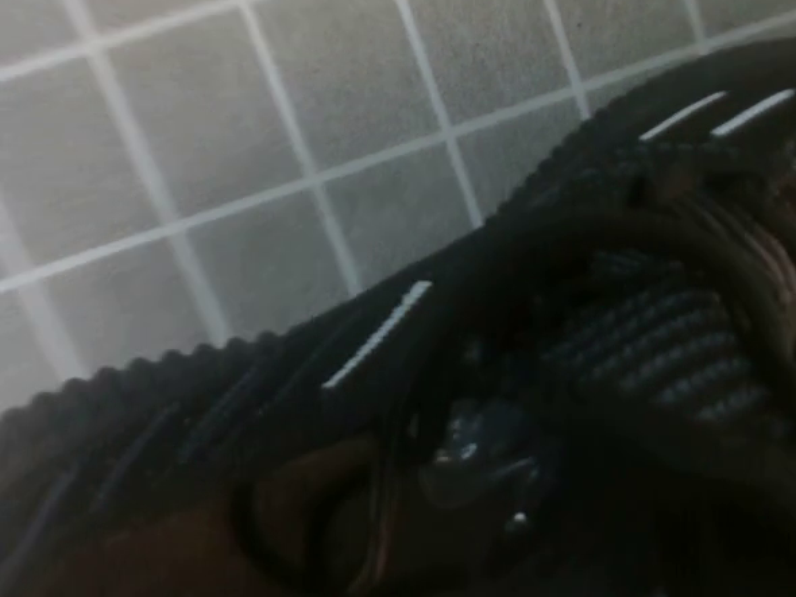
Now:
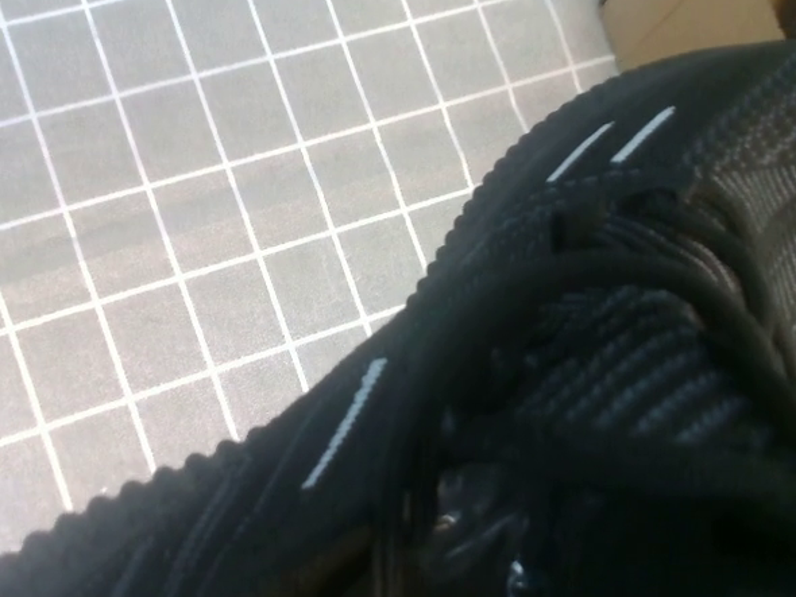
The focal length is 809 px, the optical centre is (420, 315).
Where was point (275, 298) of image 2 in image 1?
[142, 138]
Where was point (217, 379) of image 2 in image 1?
[38, 293]
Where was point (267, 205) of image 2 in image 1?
out of view
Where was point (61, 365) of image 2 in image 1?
out of view
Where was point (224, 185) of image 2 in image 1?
out of view
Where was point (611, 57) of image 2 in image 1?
out of view
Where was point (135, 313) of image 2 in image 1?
out of view
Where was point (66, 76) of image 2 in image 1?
out of view
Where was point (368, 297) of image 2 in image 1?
[321, 135]
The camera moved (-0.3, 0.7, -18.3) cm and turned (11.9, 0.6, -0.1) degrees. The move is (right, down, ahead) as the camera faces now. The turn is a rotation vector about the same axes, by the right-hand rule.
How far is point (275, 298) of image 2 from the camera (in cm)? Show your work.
Match in image 1: (142, 138)
Lens distortion: small
Corrected for the turn = (142, 138) rotated by (-11.9, -0.6, 0.1) degrees = (139, 308)
Shift in x = 139 - 275 = -136 px
Pixels from centre = 139 - 420 = -281 px
Depth = (focal length * move right - pixels from centre * move ahead) / shift = (809 * (-0.3) - (-281) * (-18.3)) / (-136) = (-242.7 - 5142.3) / (-136) = -5385 / (-136) = 39.6 cm
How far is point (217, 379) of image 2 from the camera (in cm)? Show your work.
Match in image 1: (38, 293)
Lens distortion: small
Corrected for the turn = (38, 293) rotated by (-11.9, -0.6, 0.1) degrees = (21, 462)
Shift in x = 21 - 217 = -196 px
Pixels from centre = 21 - 420 = -399 px
Depth = (focal length * move right - pixels from centre * move ahead) / shift = (809 * (-0.3) - (-399) * (-18.3)) / (-196) = (-242.7 - 7301.7) / (-196) = -7544.4 / (-196) = 38.5 cm
